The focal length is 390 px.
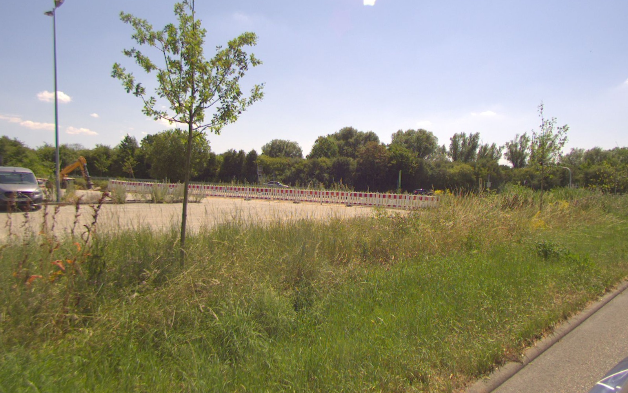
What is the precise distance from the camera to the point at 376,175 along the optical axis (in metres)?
76.4

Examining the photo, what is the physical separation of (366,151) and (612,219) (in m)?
63.9

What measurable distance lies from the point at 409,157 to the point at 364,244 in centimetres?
7235

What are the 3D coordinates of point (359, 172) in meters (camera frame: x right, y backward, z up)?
(8.84, -77.32, 4.54)

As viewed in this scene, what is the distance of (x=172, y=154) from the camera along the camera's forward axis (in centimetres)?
4725

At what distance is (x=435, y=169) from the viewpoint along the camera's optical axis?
77450mm

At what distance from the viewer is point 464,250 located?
6.50 metres

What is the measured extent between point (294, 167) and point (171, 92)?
243 ft

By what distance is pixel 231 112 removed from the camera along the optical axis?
17.5ft

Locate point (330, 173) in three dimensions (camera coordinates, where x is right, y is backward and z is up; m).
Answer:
(3.26, -79.69, 4.48)

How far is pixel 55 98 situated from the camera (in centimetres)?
2037

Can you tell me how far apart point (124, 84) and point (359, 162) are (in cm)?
7179

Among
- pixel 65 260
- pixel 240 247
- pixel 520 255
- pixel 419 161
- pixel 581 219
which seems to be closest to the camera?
pixel 65 260

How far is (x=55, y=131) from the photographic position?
2037 cm

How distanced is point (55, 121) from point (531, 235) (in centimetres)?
2250

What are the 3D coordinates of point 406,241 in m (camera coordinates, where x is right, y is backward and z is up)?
(1.66, -7.11, -0.78)

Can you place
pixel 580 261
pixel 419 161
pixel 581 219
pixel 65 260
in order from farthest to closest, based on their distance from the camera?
pixel 419 161 > pixel 581 219 > pixel 580 261 > pixel 65 260

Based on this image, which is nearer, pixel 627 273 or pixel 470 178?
pixel 627 273

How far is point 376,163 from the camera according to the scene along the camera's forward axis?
73917 millimetres

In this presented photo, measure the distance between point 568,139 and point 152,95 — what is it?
51.4ft

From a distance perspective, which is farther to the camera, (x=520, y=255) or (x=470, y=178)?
(x=470, y=178)

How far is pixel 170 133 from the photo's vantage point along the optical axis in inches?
1898
